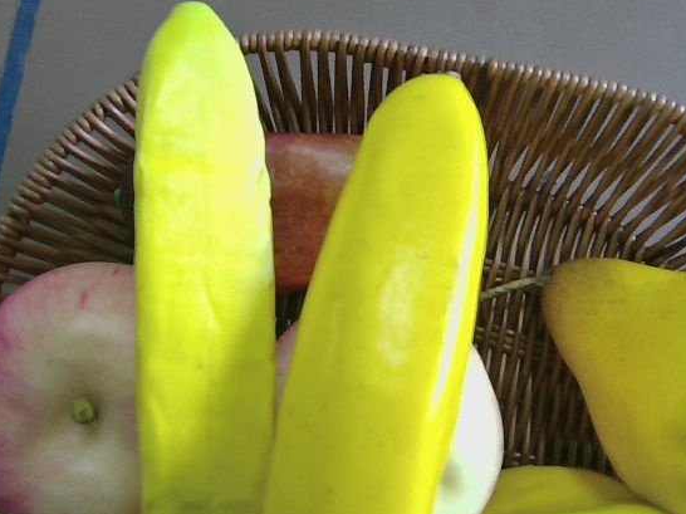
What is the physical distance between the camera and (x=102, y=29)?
254 mm

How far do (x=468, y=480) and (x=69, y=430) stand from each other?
10.7 centimetres

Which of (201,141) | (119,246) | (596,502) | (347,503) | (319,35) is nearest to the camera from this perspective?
(347,503)

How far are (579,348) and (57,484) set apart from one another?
16.1cm

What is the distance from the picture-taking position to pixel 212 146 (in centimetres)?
14.3

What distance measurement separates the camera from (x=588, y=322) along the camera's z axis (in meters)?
0.190

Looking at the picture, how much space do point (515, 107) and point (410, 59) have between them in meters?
0.041

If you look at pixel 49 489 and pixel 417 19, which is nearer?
pixel 49 489

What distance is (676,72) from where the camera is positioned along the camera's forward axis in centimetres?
23.9

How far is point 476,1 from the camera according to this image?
24.6 cm

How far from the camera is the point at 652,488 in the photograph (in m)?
0.172

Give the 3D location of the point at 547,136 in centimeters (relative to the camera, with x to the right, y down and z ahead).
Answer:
(7.4, -4.4, 21.1)

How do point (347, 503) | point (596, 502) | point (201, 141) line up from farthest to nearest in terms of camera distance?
point (596, 502) > point (201, 141) > point (347, 503)

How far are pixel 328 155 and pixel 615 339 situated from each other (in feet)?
0.349

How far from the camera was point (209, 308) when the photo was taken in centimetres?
13.4

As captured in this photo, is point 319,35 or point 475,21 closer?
point 319,35

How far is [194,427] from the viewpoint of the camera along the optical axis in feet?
0.426

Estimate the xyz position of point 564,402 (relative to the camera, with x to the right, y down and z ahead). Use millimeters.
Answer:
(84, 55, 222)

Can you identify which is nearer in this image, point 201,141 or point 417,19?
point 201,141

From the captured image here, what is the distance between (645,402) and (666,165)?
0.088m

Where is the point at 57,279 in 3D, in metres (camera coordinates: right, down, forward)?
(-0.085, 0.007, 0.171)

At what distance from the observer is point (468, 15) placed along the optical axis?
0.246 metres

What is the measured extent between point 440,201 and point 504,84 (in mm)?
90
